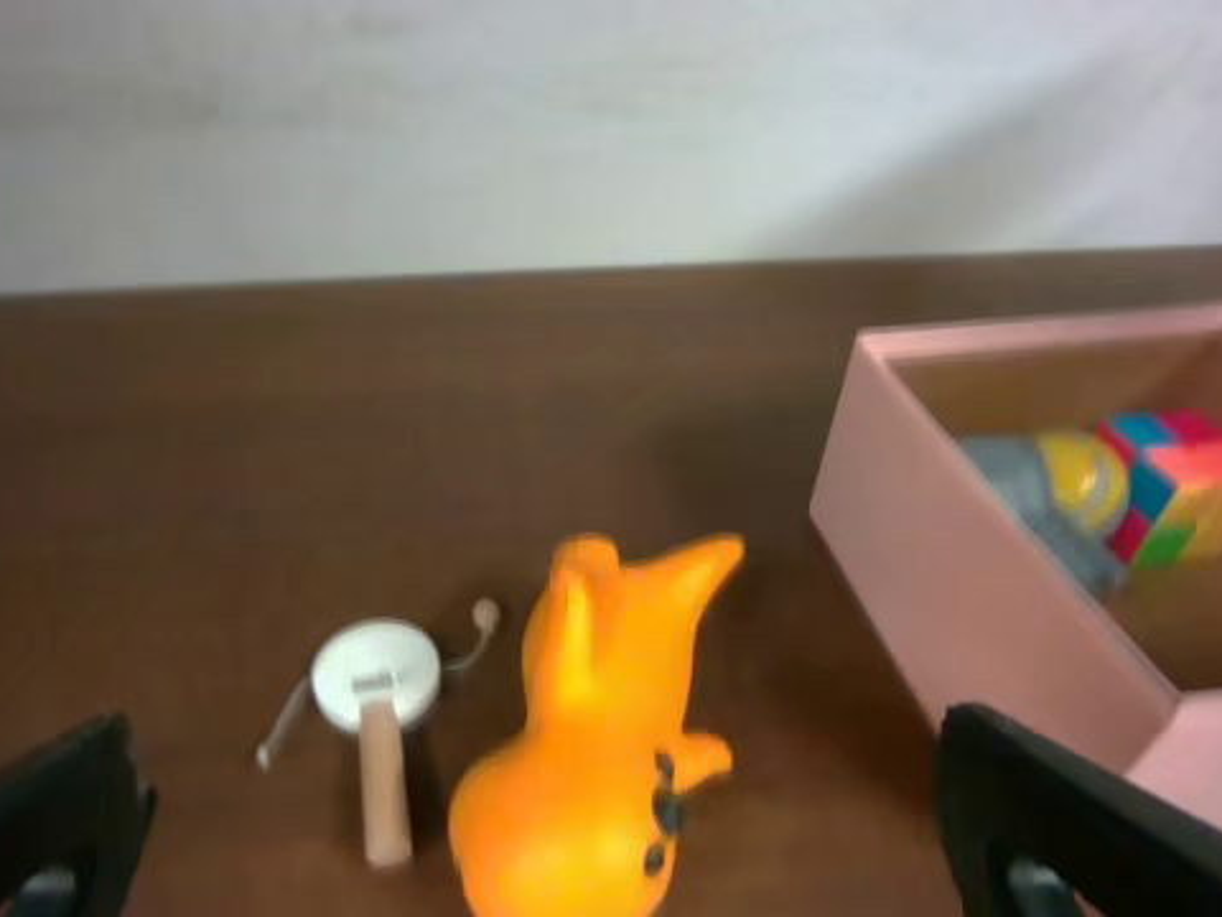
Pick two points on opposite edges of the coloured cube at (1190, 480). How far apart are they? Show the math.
Physical size ~ 6.6 cm
Edges: (1184, 414), (1197, 557)
Apparent size = sqrt((1197 - 1184)**2 + (557 - 414)**2) = 144 px
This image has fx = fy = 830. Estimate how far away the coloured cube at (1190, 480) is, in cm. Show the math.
Distance from the camera = focal length * physical size / apparent size = 830 * 6.6 / 144 = 38.0 cm
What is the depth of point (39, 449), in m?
0.459
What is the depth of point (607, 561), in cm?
31.0
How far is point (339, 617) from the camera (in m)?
0.362
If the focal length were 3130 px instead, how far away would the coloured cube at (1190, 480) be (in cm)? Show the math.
Distance from the camera = focal length * physical size / apparent size = 3130 * 6.6 / 144 = 143.5 cm
